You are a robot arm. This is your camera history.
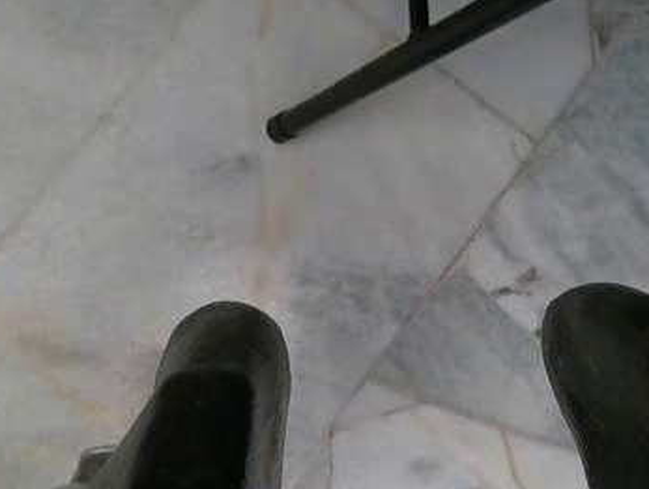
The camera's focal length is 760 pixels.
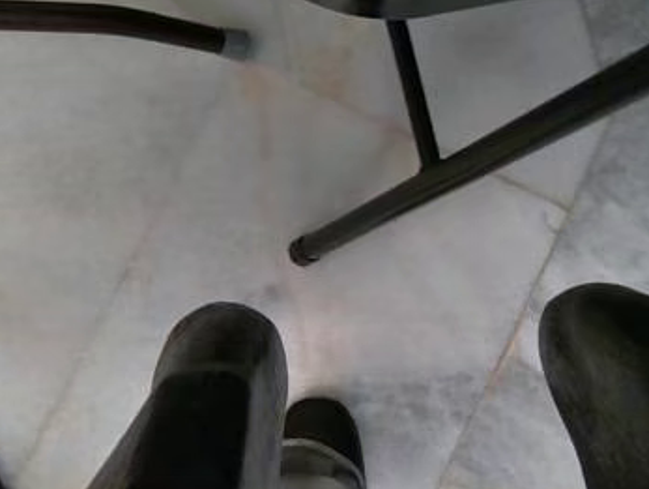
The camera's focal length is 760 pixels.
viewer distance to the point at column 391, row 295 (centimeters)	62.9
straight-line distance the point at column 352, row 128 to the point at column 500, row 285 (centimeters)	18.1
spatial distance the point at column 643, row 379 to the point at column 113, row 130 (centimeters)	62.6
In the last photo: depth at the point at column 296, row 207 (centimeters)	64.0
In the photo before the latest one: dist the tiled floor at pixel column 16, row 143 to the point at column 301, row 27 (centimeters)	26.3
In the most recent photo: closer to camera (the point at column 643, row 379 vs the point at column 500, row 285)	point at column 643, row 379
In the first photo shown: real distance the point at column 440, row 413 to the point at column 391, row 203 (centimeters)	18.5
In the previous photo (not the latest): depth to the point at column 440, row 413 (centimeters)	64.0
